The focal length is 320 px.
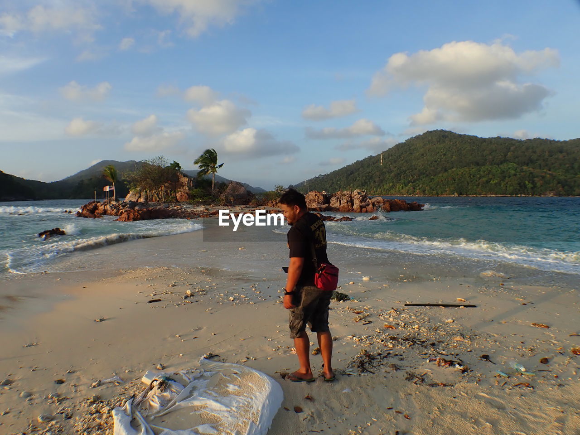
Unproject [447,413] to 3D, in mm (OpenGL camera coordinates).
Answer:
(1278, -1582, -2564)

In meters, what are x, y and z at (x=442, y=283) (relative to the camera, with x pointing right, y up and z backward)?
(3.37, -1.46, -6.98)

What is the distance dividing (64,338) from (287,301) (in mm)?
3162

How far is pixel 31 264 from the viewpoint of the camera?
917 cm

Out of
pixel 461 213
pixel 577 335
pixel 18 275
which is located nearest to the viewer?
pixel 577 335

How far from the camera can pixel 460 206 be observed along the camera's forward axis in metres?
44.8

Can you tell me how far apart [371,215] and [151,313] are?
97.9 feet

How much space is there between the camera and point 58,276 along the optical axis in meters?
7.80

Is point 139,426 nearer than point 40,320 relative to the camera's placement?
Yes

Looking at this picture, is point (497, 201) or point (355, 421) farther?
point (497, 201)

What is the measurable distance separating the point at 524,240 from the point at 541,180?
3261 inches

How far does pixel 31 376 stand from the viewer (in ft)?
10.2

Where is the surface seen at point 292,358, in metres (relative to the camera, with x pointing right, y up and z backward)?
(0.03, -1.54, -3.48)

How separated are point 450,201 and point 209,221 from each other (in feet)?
183

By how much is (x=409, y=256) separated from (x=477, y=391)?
8.15m

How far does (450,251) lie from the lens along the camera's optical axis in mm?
11492

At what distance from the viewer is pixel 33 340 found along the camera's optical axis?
400cm

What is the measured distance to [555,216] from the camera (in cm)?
2695

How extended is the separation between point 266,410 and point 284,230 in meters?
17.0

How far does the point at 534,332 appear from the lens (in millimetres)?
4254

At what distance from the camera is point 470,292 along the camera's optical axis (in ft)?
20.3

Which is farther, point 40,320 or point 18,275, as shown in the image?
point 18,275

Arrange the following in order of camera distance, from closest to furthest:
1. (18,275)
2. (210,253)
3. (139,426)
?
(139,426) → (18,275) → (210,253)
